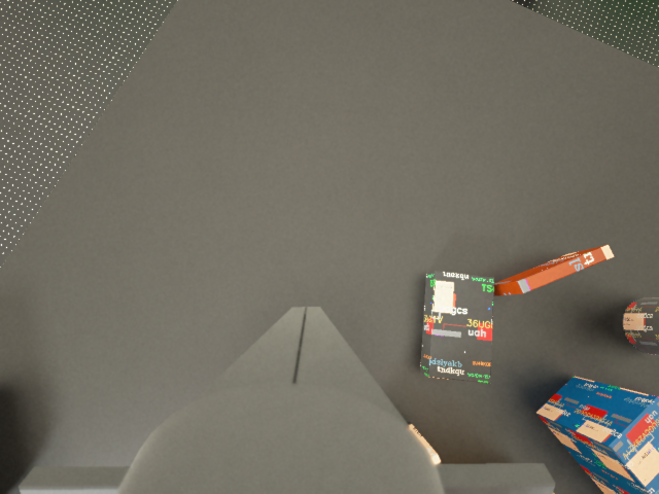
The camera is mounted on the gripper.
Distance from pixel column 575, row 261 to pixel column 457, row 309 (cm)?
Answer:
10.4
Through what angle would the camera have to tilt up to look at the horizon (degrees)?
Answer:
80
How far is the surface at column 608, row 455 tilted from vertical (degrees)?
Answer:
0
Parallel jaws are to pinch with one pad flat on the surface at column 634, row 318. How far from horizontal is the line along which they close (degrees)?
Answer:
0
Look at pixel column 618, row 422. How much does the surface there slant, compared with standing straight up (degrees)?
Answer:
0
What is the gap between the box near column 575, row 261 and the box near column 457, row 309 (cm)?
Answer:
0.8
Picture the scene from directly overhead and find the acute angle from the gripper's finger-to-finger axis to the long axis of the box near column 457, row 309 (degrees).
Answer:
84
